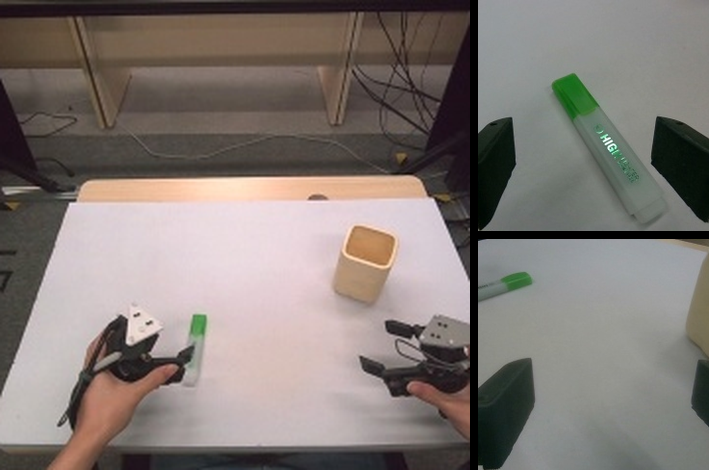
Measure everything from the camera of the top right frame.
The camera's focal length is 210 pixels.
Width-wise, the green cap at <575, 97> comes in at 24 mm.
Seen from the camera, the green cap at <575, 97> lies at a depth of 175 mm.
